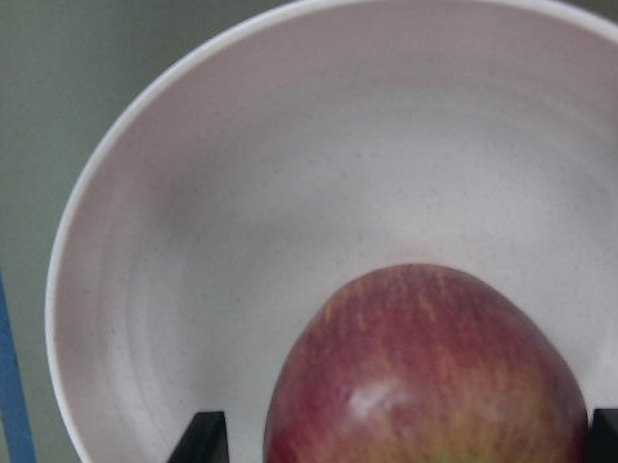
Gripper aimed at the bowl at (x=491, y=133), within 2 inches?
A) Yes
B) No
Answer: B
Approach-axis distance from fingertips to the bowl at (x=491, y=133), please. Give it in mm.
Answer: 10 millimeters
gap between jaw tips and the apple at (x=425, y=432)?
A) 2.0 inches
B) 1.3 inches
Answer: A
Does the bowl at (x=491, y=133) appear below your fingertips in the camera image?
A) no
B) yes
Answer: A
